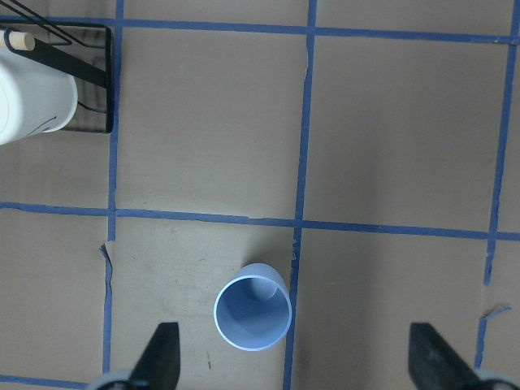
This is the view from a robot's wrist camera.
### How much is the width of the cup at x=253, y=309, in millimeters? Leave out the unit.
83

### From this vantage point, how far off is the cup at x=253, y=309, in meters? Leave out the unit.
0.469

